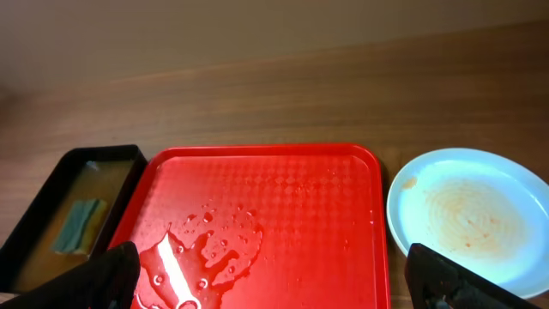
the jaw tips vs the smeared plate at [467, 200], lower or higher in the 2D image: lower
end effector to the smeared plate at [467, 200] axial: 22.9 centimeters
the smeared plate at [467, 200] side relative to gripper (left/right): right
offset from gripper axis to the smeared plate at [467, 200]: right: 25.1 centimeters, down: 13.2 centimeters
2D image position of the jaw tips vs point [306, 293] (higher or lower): higher
